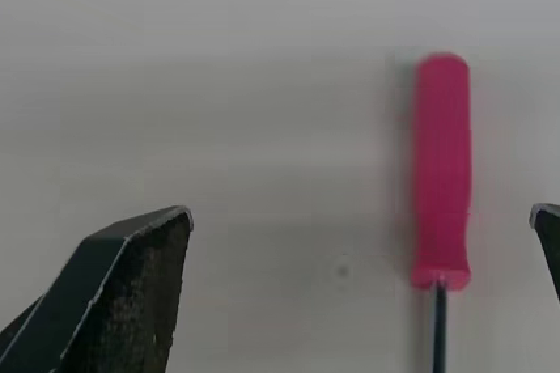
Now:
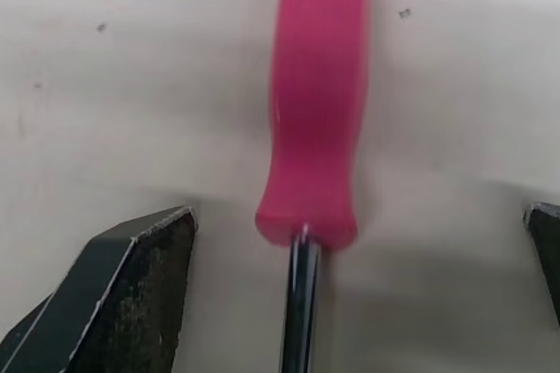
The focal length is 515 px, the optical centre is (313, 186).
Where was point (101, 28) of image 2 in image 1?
out of view
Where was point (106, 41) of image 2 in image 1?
out of view
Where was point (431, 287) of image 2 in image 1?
out of view
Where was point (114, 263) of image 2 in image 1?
on the gripper
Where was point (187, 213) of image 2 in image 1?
on the gripper
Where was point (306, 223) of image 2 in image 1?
moved
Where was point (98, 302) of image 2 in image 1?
on the gripper
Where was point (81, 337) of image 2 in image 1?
on the gripper
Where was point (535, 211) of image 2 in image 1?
on the gripper
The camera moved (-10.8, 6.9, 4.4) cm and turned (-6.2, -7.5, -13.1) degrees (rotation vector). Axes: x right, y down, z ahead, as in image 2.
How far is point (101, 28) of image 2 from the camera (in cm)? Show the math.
Match in image 1: out of view, so can't triangulate
Estimated depth ≈ 12.8 cm
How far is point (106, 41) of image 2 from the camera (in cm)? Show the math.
Match in image 1: out of view, so can't triangulate
Estimated depth ≈ 12.6 cm
